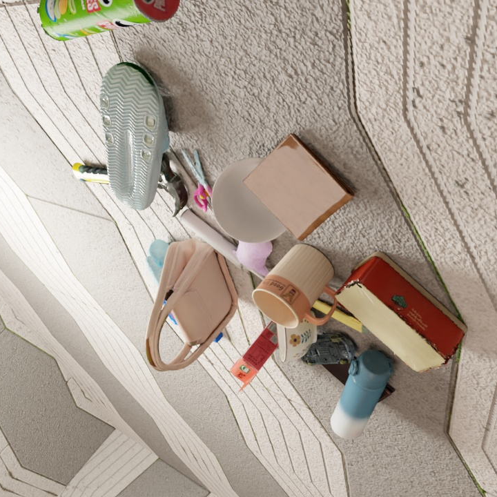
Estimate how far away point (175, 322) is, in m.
1.48
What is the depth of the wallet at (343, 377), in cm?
116.2
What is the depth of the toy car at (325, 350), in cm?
112.7
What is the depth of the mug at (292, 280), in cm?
96.0
